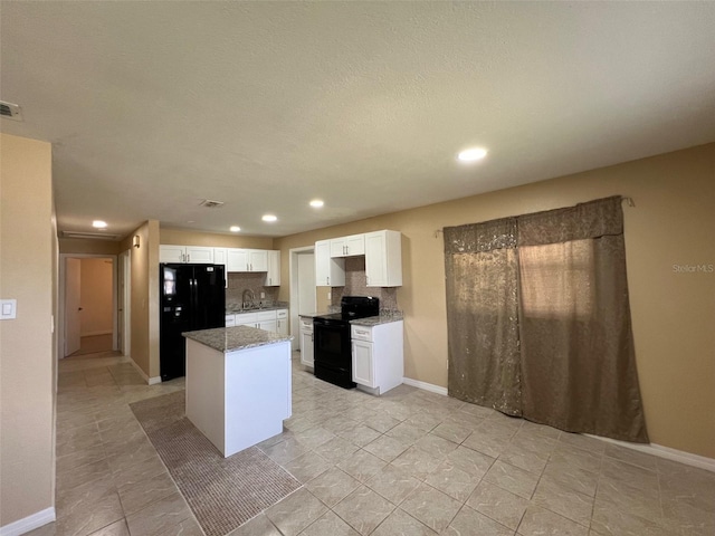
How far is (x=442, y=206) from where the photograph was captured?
371 cm

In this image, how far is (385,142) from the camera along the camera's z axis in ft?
6.57

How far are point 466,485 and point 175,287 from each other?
14.8ft

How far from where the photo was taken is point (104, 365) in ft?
17.2

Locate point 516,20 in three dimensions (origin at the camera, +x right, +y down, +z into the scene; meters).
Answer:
(0.60, -0.93, 1.07)

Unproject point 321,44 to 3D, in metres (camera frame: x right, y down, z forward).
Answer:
(-0.15, -0.90, 1.15)

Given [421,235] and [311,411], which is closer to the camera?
[311,411]

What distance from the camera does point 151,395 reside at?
3789mm

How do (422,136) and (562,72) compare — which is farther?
(422,136)

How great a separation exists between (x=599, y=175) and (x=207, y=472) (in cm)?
421

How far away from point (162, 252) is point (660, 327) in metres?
6.28

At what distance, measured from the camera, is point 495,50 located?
1.21 metres

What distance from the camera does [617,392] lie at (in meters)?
2.48

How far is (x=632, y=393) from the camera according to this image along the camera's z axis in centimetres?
242

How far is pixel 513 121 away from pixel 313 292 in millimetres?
5116

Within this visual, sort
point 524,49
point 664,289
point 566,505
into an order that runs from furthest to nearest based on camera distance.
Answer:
point 664,289 > point 566,505 > point 524,49

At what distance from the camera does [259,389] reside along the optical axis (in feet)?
8.80

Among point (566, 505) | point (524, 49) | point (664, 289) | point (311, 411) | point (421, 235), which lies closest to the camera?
point (524, 49)

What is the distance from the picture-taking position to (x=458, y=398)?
3488 mm

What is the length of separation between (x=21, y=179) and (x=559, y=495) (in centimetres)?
410

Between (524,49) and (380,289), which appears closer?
(524,49)

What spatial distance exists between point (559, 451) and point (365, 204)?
10.3 feet

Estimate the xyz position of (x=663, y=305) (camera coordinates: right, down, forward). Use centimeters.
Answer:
(249, 31, 233)
